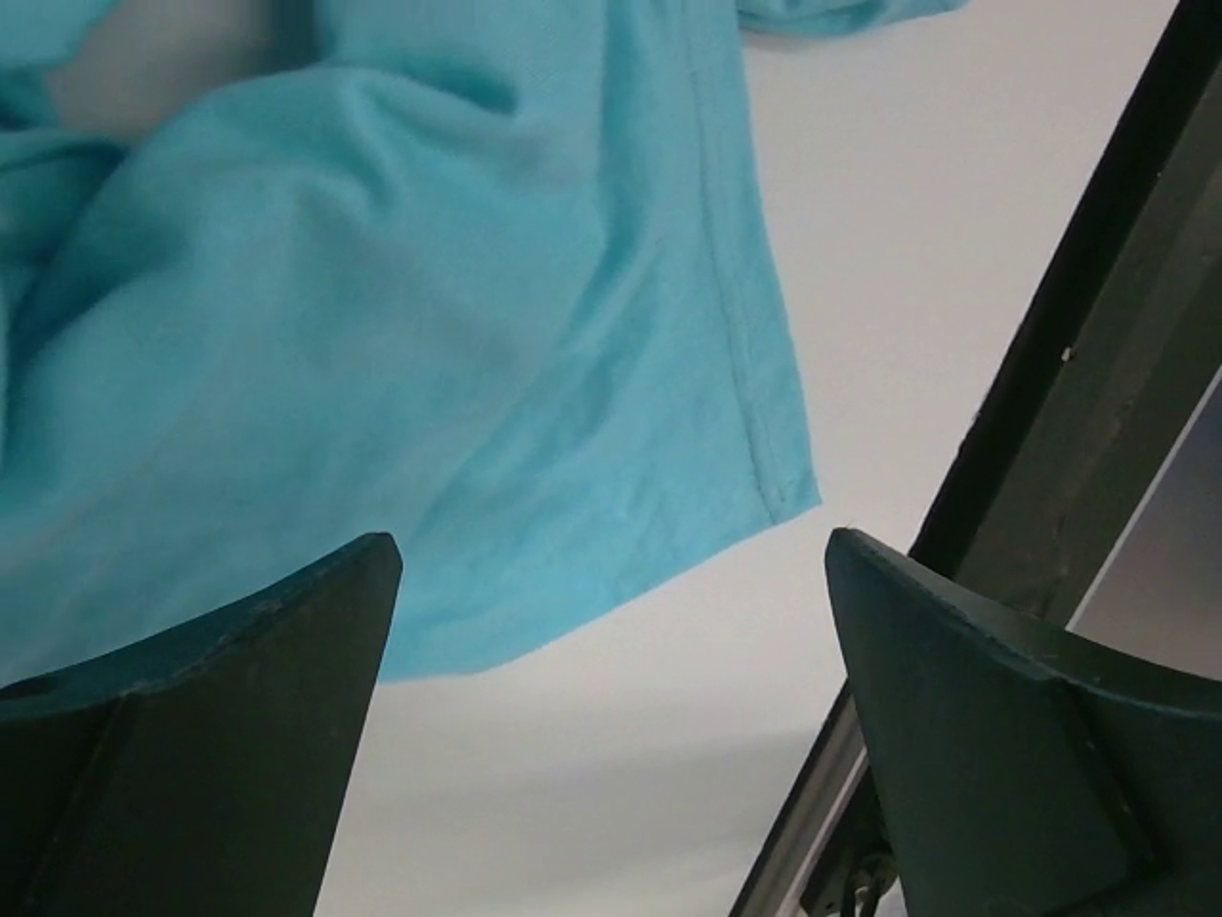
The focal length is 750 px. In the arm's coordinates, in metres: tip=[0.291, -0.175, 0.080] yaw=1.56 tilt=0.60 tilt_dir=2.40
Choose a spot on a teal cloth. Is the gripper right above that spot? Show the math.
Teal cloth: pixel (430, 287)
Where the gripper would land: (513, 437)
Offset right in the picture ~ -0.024 m
Offset up in the picture ~ 0.050 m
Picture right, in the arm's axes = (cos(yaw), sin(yaw)) = (cos(1.56), sin(1.56)) = (0.011, 1.000)
Picture up, in the arm's axes = (-sin(yaw), cos(yaw)) = (-1.000, 0.011)
Move = offset right * picture right + offset up * picture up = -0.024 * (0.011, 1.000) + 0.050 * (-1.000, 0.011) = (-0.050, -0.023) m
Goal = tip + move = (0.291, -0.175) + (-0.050, -0.023) = (0.241, -0.198) m
Distance to move = sqrt((-0.050)**2 + (-0.023)**2) = 0.055 m
Lined up (within 0.02 m)? 0.055 >= 0.02, so no
